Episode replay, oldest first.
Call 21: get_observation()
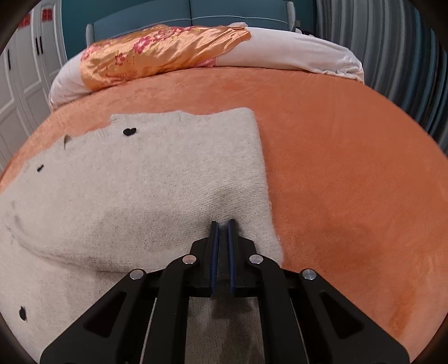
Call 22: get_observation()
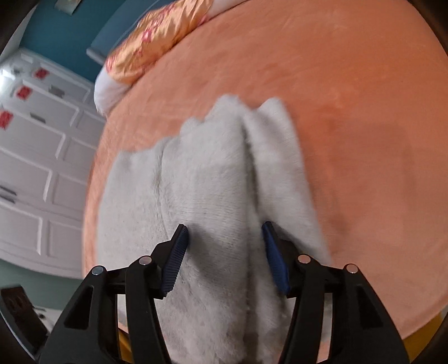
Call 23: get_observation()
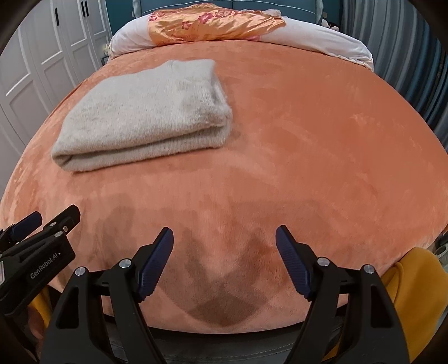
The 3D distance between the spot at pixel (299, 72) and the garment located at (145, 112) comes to 43.4 cm.
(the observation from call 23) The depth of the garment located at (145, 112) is 17.0 cm.
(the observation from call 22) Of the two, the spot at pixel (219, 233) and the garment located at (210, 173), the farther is the garment located at (210, 173).
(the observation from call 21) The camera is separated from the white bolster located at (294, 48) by 47.4 cm.
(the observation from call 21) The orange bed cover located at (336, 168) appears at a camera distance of 15.7 cm.
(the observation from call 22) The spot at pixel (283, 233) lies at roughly 10.9 cm from the camera.
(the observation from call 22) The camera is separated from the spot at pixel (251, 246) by 11.2 cm.
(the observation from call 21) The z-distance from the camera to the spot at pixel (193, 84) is 36.3 cm.
